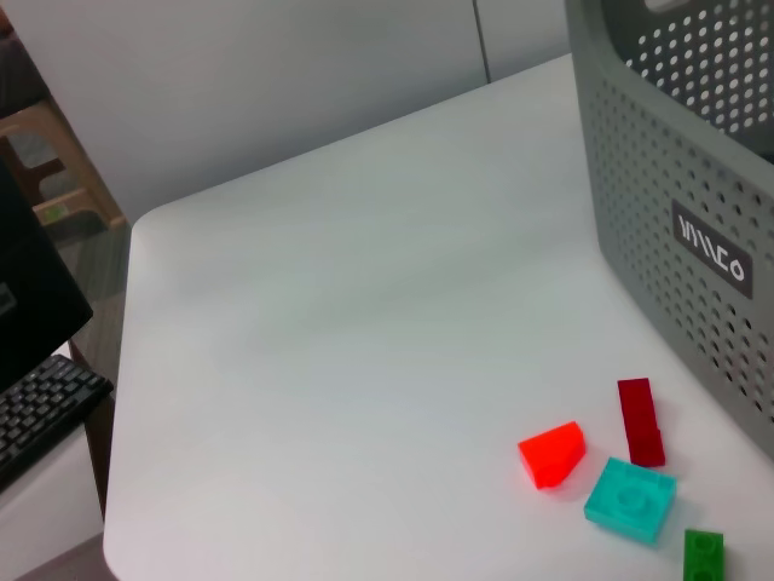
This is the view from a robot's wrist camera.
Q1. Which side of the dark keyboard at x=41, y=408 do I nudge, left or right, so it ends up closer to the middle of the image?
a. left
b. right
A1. a. left

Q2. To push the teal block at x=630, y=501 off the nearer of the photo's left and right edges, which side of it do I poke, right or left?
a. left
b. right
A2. a. left

